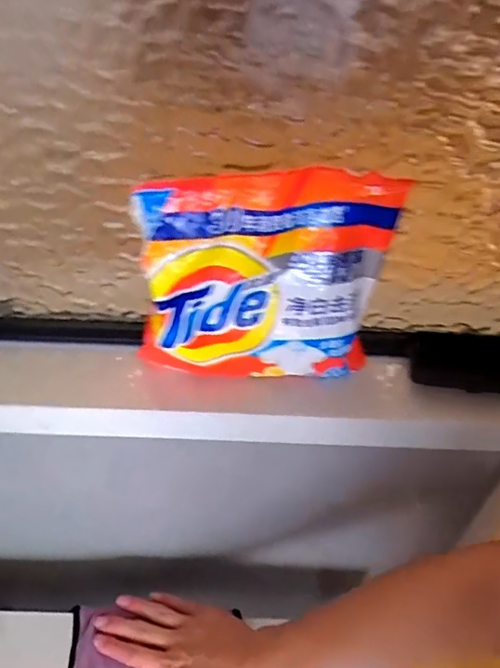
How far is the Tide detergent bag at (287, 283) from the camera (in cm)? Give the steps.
Opposite edges: (130, 199), (406, 199)
Actual size ≈ 20.4 cm
Apparent size = 406 - 130 = 276 px
Focal length ≈ 530 px
Distance = focal length · actual size / apparent size = 530 · 20.4 / 276 = 39.2 cm
